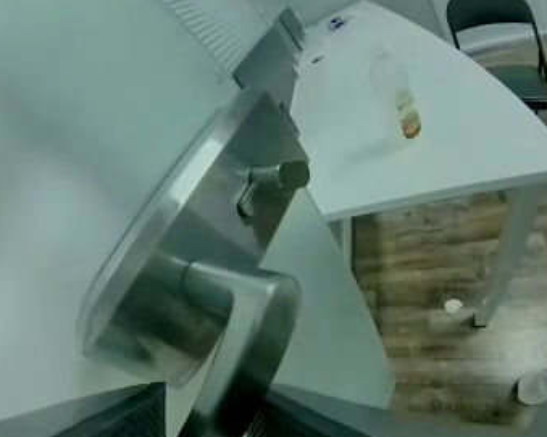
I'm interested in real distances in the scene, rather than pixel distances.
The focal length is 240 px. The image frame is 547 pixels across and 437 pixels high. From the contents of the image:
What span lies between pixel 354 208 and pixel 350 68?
73.7 cm

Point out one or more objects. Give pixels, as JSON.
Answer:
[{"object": "lever", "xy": [234, 355]}]

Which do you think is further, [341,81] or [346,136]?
[341,81]

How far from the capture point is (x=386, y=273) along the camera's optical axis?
3.854 feet

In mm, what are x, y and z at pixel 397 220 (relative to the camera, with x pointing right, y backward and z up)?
(674, -1339, 7)

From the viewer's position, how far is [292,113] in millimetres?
905

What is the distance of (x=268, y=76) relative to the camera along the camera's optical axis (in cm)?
85.0

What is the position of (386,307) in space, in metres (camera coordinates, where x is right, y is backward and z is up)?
(0.523, -1.058, -0.376)

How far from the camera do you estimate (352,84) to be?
833mm

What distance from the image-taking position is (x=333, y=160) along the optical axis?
0.609 m

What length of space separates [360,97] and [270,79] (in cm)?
31.6

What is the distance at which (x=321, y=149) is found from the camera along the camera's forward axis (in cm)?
66.4

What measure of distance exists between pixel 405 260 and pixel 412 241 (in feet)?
0.376

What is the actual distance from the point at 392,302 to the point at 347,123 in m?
0.798

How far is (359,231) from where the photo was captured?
55.43 inches

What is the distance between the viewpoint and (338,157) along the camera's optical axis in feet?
1.998
